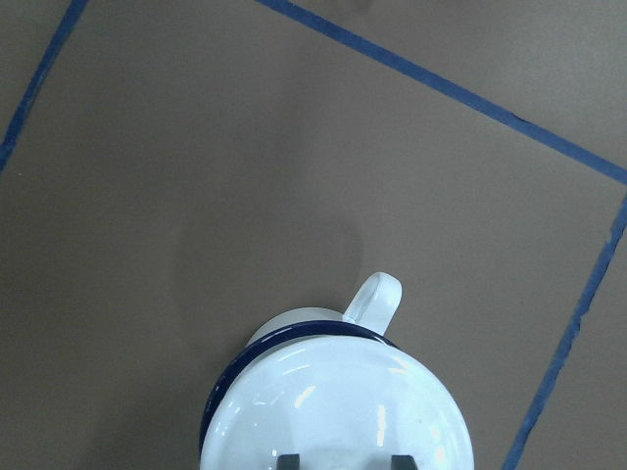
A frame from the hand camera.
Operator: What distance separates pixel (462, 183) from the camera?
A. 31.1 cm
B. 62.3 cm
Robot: A
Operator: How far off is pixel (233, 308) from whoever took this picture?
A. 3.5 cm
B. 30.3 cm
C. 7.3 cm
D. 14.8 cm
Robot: B
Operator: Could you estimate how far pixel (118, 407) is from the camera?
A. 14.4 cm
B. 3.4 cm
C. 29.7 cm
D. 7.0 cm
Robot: C
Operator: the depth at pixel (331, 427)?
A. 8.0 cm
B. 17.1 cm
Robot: B
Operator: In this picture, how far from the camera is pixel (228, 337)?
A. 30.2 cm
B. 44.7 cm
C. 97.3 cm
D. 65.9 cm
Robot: A
